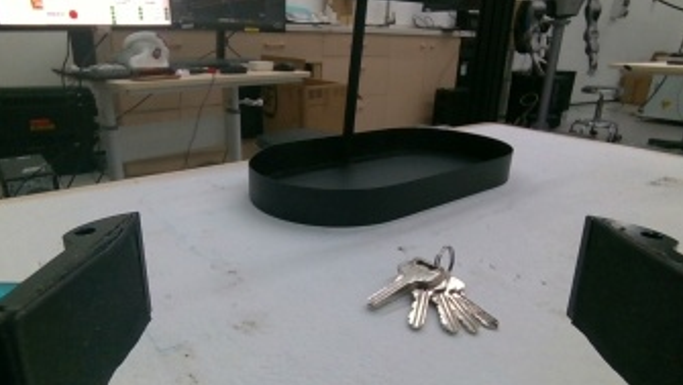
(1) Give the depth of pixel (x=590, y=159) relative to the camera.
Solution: 0.576 m.
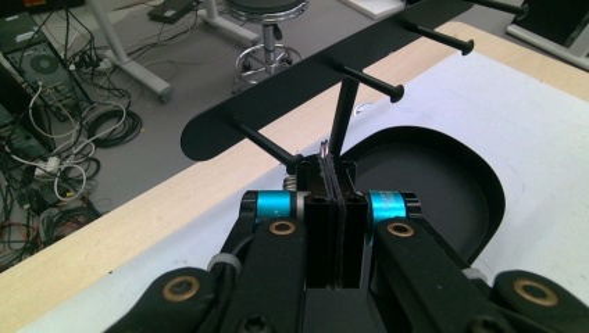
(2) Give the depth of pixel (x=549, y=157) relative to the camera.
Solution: 0.360 m.
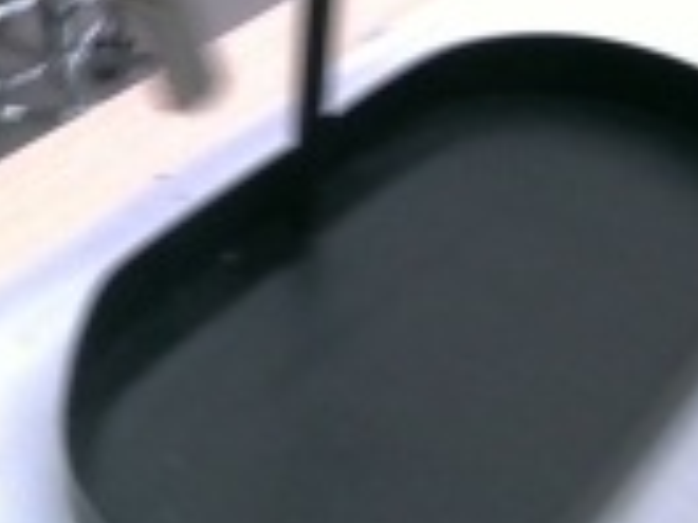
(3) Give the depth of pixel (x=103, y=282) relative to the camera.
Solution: 0.348 m.
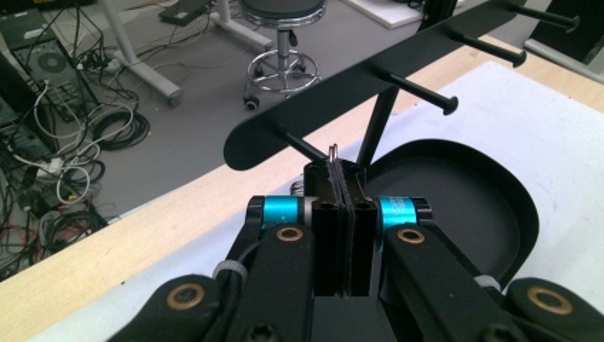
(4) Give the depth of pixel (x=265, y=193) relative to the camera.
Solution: 0.352 m.
